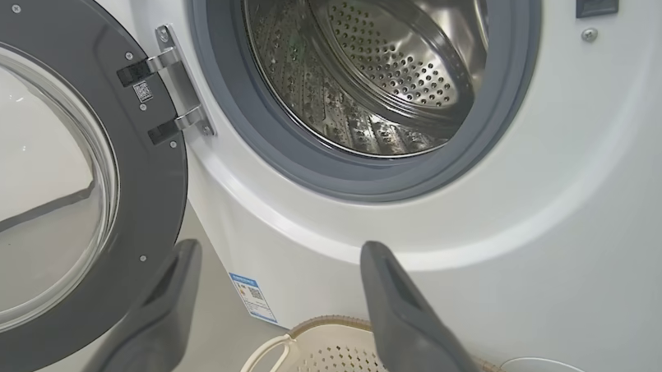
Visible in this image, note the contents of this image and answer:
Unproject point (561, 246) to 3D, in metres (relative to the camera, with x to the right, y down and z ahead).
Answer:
(0.184, 0.050, 0.355)

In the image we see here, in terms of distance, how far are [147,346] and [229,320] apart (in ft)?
2.506

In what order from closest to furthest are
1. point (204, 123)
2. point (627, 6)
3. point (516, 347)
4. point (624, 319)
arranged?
point (627, 6) → point (624, 319) → point (516, 347) → point (204, 123)

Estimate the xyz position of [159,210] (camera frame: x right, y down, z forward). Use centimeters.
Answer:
(-21.7, 3.0, 48.6)

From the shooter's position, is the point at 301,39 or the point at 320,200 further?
the point at 301,39

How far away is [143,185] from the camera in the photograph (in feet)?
1.522

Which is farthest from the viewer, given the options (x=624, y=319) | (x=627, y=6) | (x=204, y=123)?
(x=204, y=123)

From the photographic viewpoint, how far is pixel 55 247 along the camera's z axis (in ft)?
1.358

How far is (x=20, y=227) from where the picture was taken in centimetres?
38.8

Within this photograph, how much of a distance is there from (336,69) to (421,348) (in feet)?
2.458

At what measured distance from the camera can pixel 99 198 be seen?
431mm

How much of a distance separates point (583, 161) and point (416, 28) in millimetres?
438

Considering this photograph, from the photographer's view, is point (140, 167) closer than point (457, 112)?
Yes

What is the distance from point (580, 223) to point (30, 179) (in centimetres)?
50.9

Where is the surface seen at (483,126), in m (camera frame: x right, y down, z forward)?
(0.120, -0.047, 0.353)

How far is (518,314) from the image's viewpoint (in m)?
0.414

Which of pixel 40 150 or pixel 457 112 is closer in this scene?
pixel 40 150

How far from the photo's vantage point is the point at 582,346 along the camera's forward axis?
40.0 cm

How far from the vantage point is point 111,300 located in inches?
18.39

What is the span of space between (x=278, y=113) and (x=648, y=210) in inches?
15.08

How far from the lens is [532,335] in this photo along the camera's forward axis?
1.380ft

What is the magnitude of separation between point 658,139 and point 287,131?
1.171ft

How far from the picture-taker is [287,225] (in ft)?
1.754
